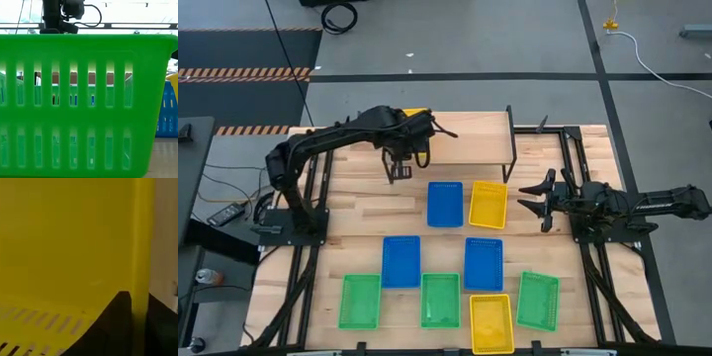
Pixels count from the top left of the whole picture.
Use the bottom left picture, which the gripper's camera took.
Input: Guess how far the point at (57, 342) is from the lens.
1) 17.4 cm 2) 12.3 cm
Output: 1) 17.4 cm
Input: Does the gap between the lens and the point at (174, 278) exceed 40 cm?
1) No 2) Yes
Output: 1) No
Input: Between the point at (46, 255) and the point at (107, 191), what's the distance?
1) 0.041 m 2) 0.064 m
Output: 2) 0.064 m
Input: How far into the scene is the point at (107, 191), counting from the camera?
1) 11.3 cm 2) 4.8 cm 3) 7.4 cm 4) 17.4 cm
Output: 4) 17.4 cm
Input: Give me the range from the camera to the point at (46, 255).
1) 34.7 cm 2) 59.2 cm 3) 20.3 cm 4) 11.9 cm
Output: 3) 20.3 cm
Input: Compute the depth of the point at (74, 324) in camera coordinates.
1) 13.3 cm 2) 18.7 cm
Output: 2) 18.7 cm
